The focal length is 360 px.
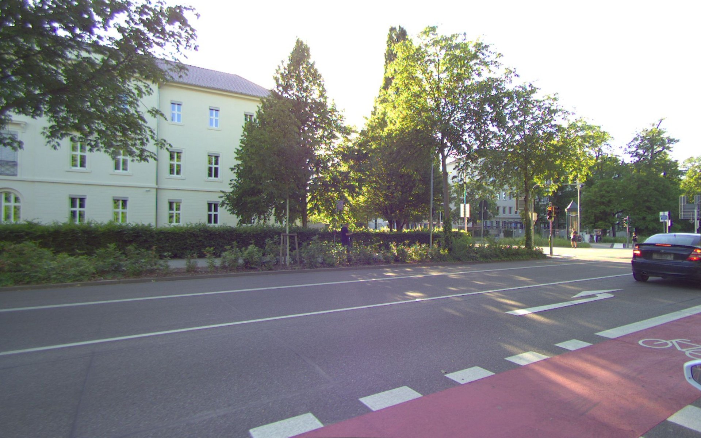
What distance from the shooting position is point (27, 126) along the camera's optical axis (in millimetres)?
25177

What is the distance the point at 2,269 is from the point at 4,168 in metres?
21.7

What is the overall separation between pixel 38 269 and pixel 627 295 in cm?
1458

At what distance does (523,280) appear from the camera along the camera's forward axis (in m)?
9.95

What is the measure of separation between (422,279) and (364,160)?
645 inches

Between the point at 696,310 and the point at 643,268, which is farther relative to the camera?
the point at 643,268

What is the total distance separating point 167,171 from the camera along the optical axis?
98.5 feet

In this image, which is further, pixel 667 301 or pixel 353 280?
pixel 353 280

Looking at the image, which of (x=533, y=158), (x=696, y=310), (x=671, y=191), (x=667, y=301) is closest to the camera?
(x=696, y=310)

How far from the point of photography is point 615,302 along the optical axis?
7.22 m

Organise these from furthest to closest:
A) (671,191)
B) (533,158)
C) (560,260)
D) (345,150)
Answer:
(671,191)
(345,150)
(533,158)
(560,260)

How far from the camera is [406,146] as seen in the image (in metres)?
18.0

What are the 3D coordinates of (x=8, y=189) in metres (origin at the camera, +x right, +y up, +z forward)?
(-23.88, 2.17, 24.93)

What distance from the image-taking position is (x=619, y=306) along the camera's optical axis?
692 centimetres

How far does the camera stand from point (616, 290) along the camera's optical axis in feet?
27.8

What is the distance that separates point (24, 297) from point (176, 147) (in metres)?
25.2

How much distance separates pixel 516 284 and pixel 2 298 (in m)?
11.7

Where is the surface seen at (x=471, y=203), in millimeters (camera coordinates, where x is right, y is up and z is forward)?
(20002, 2994, 60810)

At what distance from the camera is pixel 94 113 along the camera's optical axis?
11538 millimetres

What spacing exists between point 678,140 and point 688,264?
57865 millimetres

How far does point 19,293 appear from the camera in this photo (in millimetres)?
8044

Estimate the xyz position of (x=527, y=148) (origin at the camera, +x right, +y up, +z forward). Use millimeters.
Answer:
(9220, 3748, 19008)
